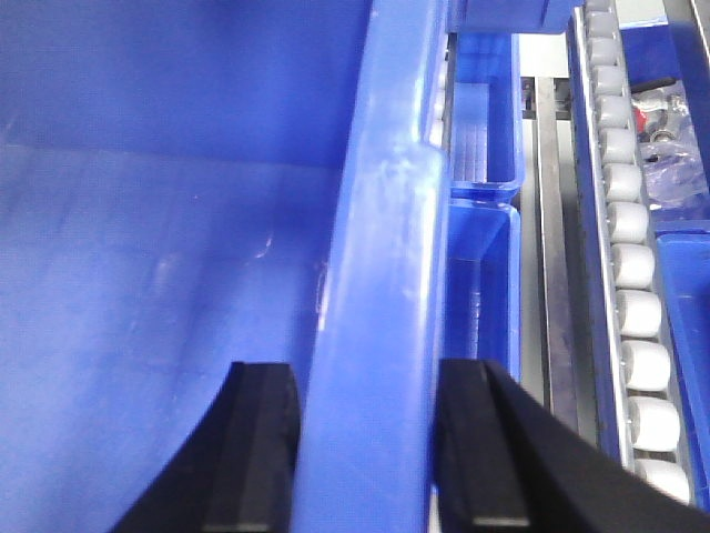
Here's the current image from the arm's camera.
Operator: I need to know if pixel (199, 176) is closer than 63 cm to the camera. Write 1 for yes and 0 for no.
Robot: 1
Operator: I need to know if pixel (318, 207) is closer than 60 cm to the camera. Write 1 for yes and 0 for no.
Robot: 1
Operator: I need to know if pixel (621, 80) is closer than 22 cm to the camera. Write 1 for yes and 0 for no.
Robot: 0
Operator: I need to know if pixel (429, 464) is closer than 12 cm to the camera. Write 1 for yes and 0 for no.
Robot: 1
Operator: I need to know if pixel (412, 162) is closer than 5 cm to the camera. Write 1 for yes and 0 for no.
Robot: 0
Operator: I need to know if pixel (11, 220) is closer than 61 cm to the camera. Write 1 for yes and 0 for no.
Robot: 1
